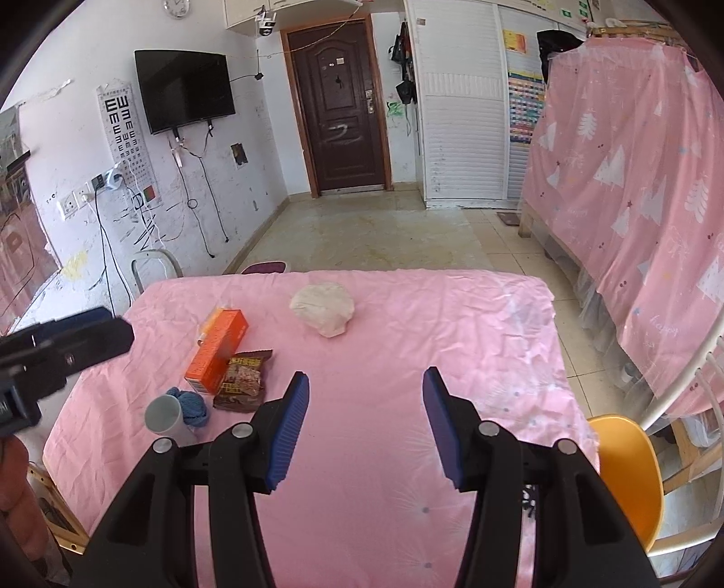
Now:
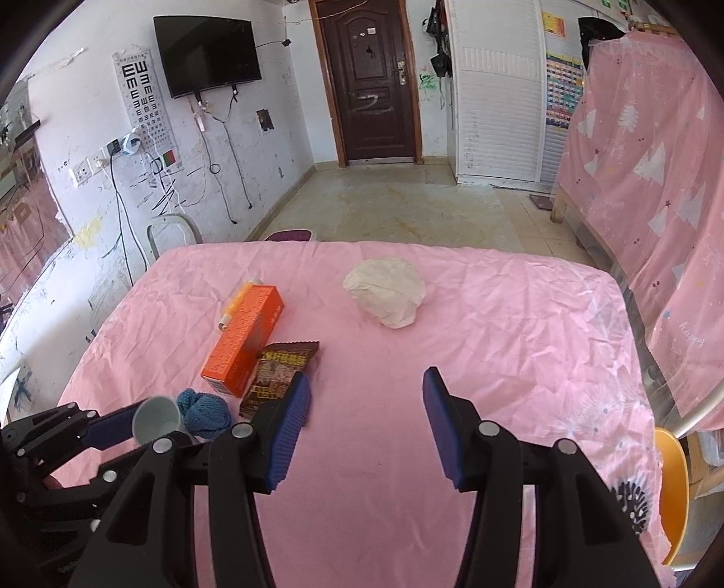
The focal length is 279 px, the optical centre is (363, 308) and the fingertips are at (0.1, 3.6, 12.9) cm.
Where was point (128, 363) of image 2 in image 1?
[124, 376]
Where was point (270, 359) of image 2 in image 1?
[235, 363]
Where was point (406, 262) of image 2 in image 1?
[338, 285]
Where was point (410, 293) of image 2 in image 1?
[339, 309]
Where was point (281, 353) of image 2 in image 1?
[243, 358]
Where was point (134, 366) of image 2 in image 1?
[129, 377]
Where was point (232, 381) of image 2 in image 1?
[207, 380]
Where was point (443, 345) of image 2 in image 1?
[367, 348]
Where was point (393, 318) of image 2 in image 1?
[326, 328]
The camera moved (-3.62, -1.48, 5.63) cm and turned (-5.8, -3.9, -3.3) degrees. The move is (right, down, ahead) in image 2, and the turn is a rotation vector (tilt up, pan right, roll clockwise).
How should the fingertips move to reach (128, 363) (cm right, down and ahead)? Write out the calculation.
Same point in image 1: (124, 376)
Lens distortion: too large to triangulate
Depth by eye ≈ 19.9 cm
Right of the camera ≈ -23.5 cm
Down from the camera ≈ 5.5 cm
From the fingertips = (right, down, depth) − fingertips = (-23.5, 5.5, 19.9) − (0.1, 3.6, 12.9) = (-23.6, 1.9, 7.0) cm
Would the fingertips close on that exact spot? no
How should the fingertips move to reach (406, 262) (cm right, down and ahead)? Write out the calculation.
Same point in image 1: (338, 285)
Lens distortion: small
Corrected for the turn = (338, 285) rotated by (5.8, 3.9, 3.3) degrees = (359, 255)
Disparity in x = 359 − 406 = -47 px
Pixels from centre = 359 − 363 = -4 px
Depth = (focal length × move right − pixels from centre × move ahead) ÷ disparity = (279 × (-3.62) − (-4) × 5.63) ÷ (-47) = (-1009.98 − (-22.52)) ÷ (-47) = -987.46 ÷ (-47) = 21.0 cm
Right of the camera = (x − centre x) × depth ÷ focal length = (406 − 363) × 21.0 ÷ 279 = 3.2 cm
Down from the camera = (y − centre y) × depth ÷ focal length = (262 − 308) × 21.0 ÷ 279 = -3.5 cm
From the fingertips = (right, down, depth) − fingertips = (3.2, -3.5, 21.0) − (0.1, 3.6, 12.9) = (3.1, -7.1, 8.1) cm
Would the fingertips close on that exact spot? no
